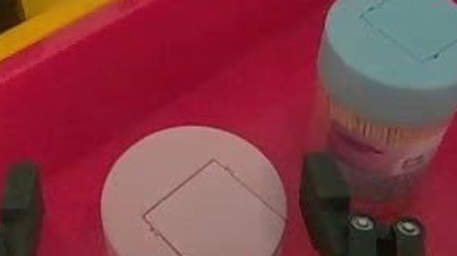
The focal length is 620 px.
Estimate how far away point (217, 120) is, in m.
0.280
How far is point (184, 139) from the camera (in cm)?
17.6
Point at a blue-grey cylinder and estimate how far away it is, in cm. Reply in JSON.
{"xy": [400, 62], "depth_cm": 19.3}
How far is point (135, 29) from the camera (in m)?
0.244
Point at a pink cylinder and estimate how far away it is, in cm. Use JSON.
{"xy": [192, 214], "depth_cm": 16.0}
